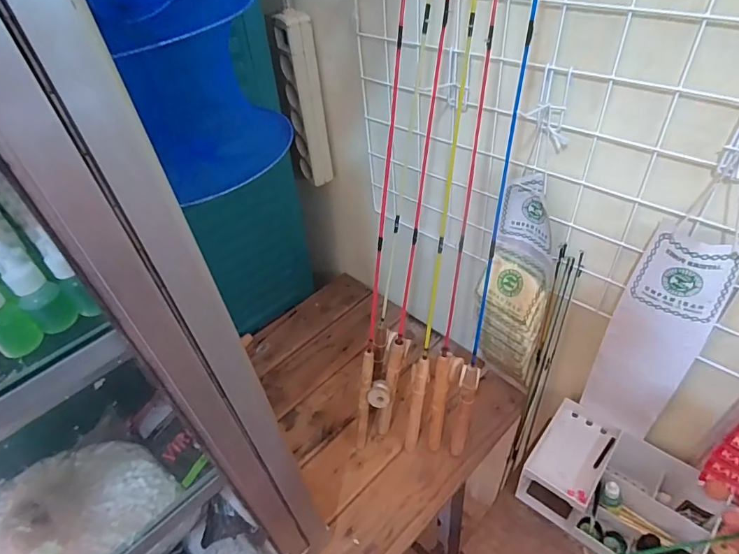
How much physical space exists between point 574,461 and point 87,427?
72.5cm

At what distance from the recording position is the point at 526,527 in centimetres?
68.8

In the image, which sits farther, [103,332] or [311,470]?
[311,470]

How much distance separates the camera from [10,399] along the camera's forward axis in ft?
0.916

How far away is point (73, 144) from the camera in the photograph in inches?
8.77

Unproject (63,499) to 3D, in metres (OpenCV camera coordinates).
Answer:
(-0.331, 0.241, 0.503)

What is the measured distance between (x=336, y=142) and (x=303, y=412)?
461 millimetres

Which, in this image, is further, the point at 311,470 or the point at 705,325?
the point at 311,470

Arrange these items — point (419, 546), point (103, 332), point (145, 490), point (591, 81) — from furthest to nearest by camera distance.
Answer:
point (419, 546) → point (145, 490) → point (591, 81) → point (103, 332)

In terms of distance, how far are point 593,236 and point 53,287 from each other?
1.775 ft

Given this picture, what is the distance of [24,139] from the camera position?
0.211 meters

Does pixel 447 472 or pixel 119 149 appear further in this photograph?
pixel 447 472

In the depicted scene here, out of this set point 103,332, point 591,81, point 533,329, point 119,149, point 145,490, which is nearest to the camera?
point 119,149

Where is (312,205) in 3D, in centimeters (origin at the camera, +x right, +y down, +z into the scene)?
(-10.8, -13.5, 87.0)

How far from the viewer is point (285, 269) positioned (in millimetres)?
900

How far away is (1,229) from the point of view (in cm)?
30.2

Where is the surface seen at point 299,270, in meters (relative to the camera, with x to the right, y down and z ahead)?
(-0.140, -0.014, 0.925)

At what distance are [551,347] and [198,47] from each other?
1.961ft

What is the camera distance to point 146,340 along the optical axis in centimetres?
29.9

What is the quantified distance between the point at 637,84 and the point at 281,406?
0.661 m

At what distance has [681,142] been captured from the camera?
438mm

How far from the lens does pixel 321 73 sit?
72.1cm

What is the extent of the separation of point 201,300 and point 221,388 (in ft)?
0.278
